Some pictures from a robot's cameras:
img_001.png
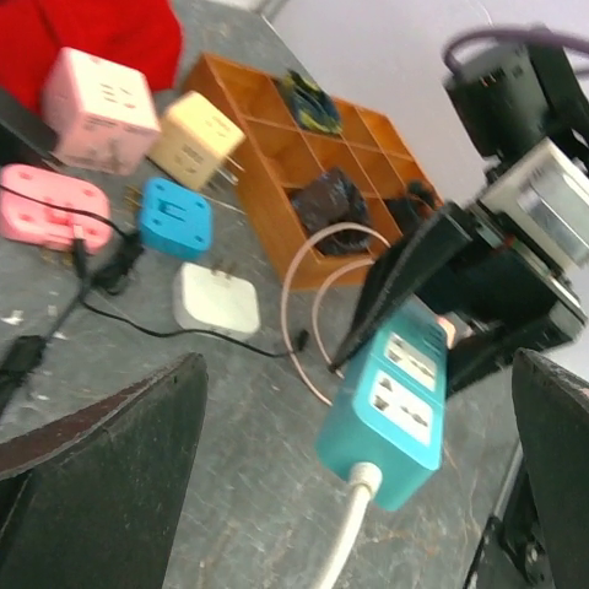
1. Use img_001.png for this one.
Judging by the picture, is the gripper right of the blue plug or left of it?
right
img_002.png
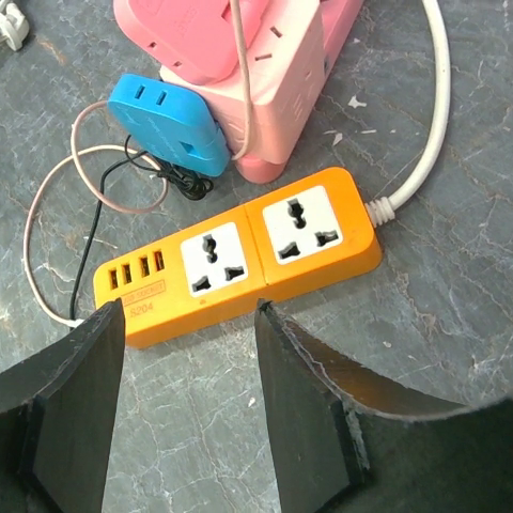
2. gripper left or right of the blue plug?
right
